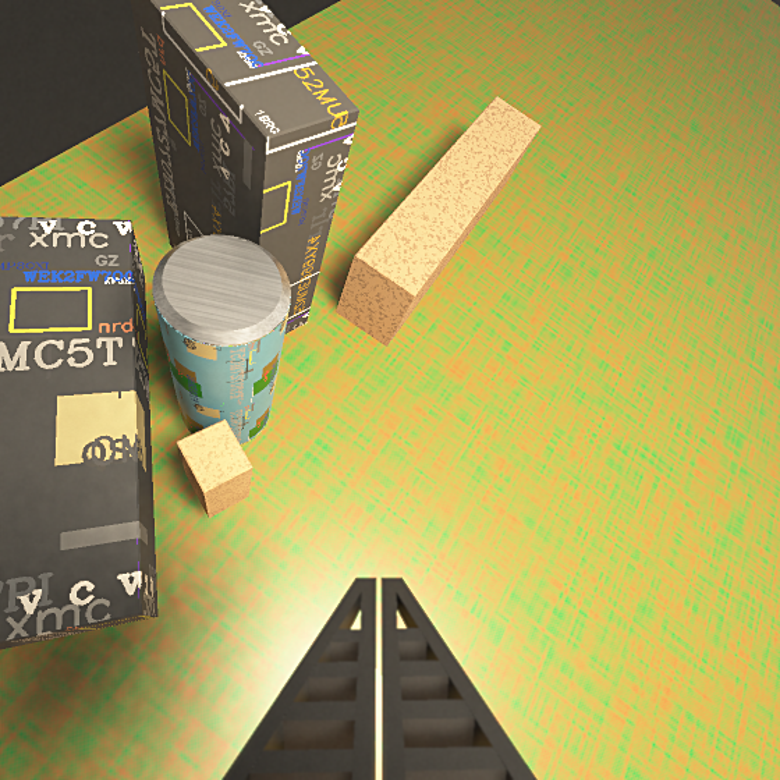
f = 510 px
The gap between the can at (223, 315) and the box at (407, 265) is 7.9 centimeters.
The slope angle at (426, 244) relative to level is 0 degrees.
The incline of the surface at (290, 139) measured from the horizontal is 89 degrees.
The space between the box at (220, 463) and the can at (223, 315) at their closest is 0.5 centimeters.
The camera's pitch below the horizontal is 61 degrees.
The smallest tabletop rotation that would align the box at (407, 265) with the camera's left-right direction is 59 degrees.
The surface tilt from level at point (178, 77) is 90 degrees.
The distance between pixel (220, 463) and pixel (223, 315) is 7.9 centimeters.
